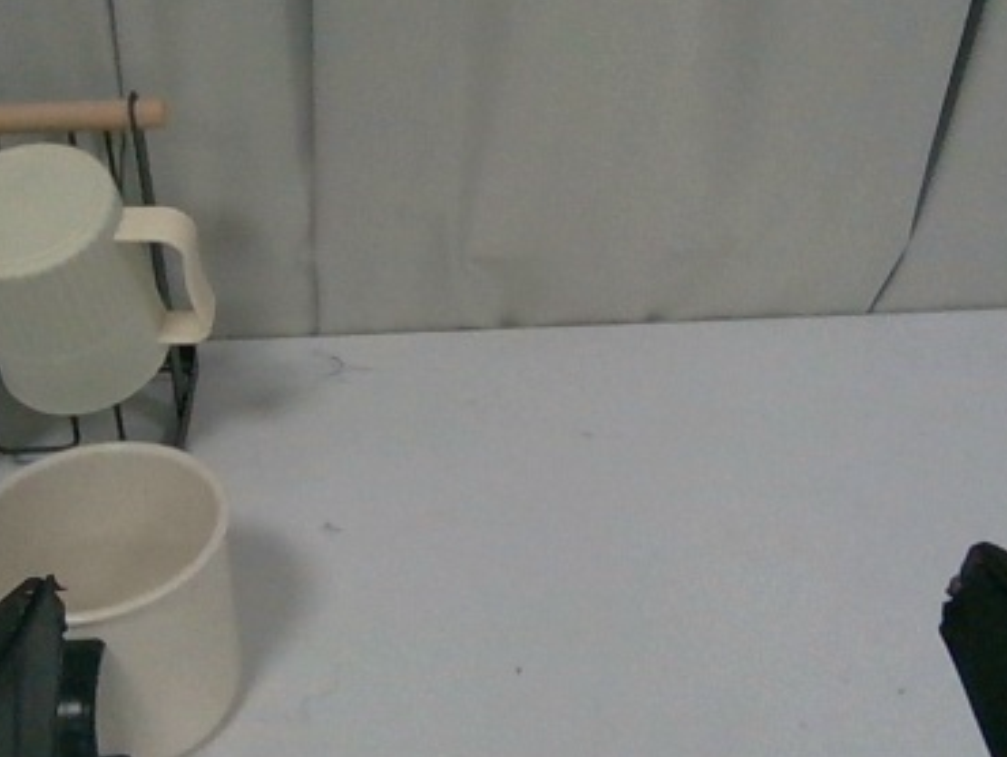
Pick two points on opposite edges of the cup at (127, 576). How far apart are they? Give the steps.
Real span ≈ 11.7 cm
Edges: (33, 463), (232, 701)
Apparent span = √((232 - 33)² + (701 - 463)²) = 310 px
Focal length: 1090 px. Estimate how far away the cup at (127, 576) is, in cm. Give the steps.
Depth = focal length · real span / apparent span = 1090 · 11.7 / 310 = 41.1 cm
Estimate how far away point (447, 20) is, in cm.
52.6
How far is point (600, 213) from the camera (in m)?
0.604
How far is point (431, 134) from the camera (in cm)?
56.4
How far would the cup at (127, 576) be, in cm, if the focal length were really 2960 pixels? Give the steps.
Depth = focal length · real span / apparent span = 2960 · 11.7 / 310 = 111.7 cm
